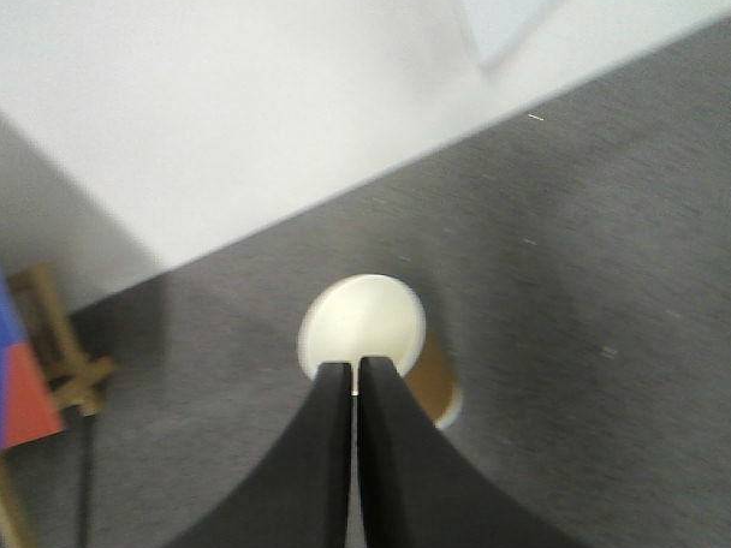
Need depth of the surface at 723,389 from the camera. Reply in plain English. About 41.0 centimetres from the camera.
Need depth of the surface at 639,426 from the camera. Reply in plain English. About 42.1 centimetres from the camera.
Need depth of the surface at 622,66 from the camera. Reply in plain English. About 57.4 centimetres from the camera.
